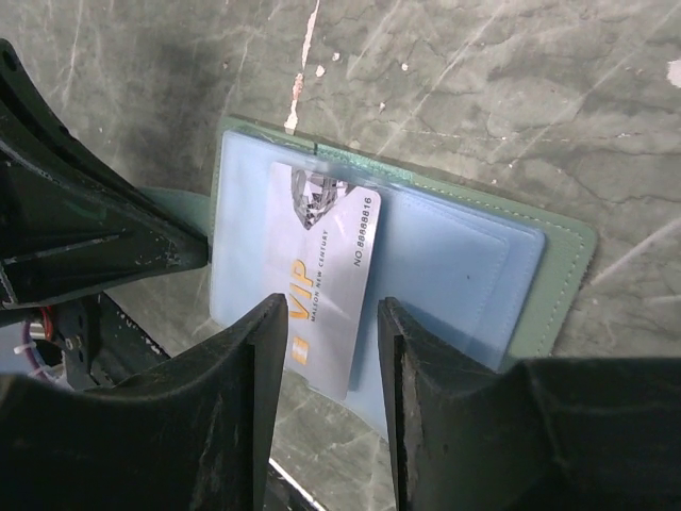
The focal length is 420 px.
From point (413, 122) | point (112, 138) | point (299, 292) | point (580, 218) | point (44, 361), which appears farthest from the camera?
point (44, 361)

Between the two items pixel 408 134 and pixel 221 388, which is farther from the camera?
pixel 408 134

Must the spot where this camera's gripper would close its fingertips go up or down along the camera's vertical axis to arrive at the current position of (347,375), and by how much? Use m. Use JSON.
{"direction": "down", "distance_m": 0.032}

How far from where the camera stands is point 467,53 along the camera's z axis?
0.416 feet

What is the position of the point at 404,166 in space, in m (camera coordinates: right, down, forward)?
(0.020, -0.030, 0.147)

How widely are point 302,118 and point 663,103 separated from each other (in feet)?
0.39

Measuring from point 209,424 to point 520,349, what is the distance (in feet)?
0.34

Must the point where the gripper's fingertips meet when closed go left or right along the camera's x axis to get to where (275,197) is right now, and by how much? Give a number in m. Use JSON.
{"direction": "left", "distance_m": 0.027}

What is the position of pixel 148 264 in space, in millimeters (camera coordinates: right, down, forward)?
(-96, 6, 199)

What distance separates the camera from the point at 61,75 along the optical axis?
0.895ft

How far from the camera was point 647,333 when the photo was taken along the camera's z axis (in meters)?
0.12

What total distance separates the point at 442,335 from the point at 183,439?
10.6cm

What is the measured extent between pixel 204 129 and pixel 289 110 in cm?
5.6

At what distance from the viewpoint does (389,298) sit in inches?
5.59

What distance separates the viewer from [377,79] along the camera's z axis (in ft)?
0.48

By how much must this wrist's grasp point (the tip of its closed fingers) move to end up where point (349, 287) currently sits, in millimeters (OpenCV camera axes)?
(3, -4, 7)

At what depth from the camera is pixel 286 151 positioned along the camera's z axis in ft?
0.55

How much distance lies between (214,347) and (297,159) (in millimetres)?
88

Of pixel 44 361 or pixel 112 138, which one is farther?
pixel 44 361

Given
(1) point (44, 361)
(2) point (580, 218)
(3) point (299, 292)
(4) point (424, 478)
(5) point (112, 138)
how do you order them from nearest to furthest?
(4) point (424, 478) < (2) point (580, 218) < (3) point (299, 292) < (5) point (112, 138) < (1) point (44, 361)

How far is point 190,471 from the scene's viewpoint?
0.06 metres

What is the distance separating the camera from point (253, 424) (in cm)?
9.5

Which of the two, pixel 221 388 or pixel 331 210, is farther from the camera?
pixel 331 210

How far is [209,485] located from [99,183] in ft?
0.51

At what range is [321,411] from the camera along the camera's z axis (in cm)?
19.8

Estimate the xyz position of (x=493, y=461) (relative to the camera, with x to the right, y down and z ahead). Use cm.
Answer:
(1.5, 2.1, 4.2)

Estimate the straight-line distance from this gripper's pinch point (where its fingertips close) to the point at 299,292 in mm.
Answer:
28
